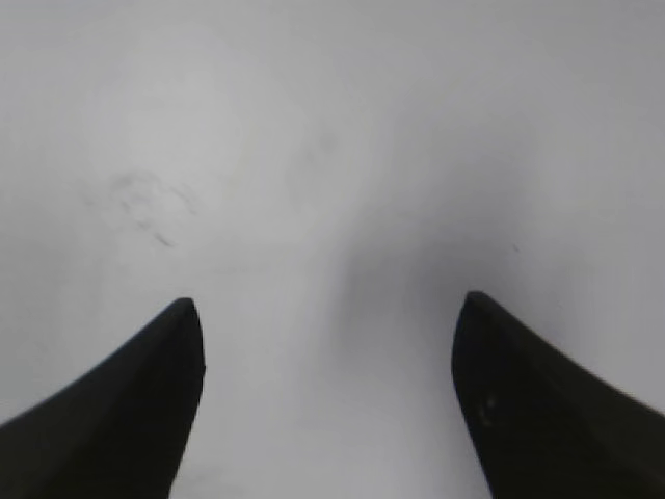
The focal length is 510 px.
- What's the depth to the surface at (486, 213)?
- Depth: 29.0 centimetres.
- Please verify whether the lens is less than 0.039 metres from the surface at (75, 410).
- no
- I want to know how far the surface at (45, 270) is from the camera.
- Depth: 28.4 centimetres.
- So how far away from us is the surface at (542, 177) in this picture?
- I'd say 28.8 centimetres.
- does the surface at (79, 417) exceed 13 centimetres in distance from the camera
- no
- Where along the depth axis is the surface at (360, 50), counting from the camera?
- Around 27.6 centimetres.
